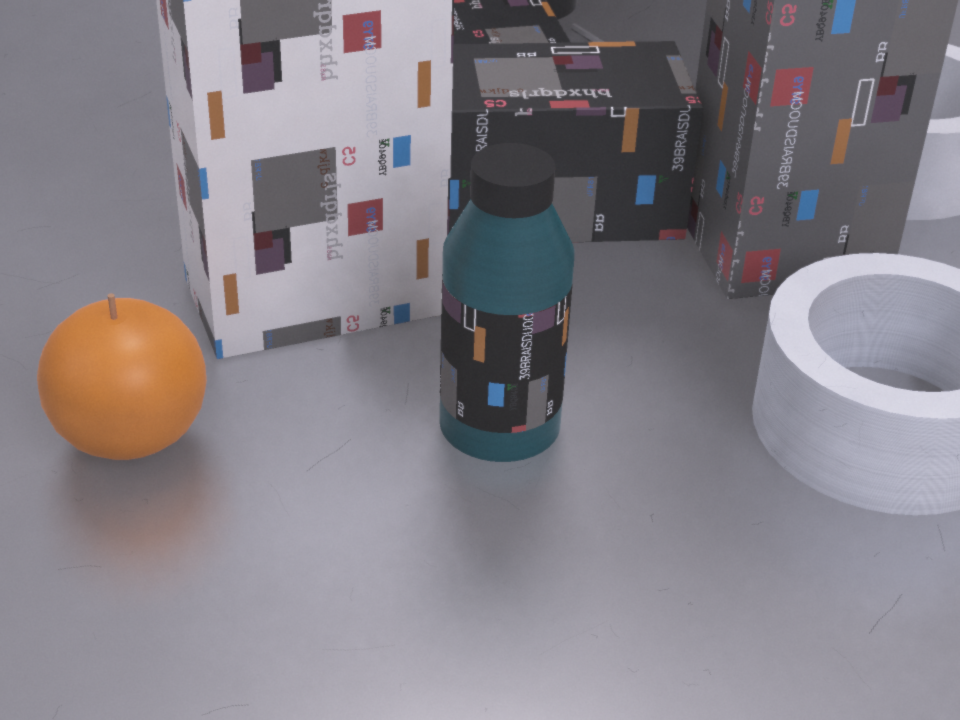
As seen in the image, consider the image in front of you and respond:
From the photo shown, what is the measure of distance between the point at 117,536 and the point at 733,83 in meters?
0.315

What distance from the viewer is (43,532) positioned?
565 mm

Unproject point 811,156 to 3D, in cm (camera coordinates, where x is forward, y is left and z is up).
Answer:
(65.4, -14.0, 8.6)

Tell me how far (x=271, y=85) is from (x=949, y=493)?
0.974 feet

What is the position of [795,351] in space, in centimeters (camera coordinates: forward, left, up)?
(58.6, -11.9, 0.3)

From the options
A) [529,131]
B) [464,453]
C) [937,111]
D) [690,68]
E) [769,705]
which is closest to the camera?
[769,705]

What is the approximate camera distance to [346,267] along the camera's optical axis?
2.109 ft

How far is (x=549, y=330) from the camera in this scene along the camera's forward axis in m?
0.571

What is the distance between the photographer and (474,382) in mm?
582

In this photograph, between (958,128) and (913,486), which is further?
(958,128)

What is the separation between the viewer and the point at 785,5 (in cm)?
60.7

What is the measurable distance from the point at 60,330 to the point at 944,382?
14.04 inches

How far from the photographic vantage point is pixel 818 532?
1.895 ft

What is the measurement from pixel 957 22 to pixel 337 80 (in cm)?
48.9

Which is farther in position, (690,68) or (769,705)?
(690,68)

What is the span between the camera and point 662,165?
2.309 ft

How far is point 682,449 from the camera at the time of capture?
2.009 feet
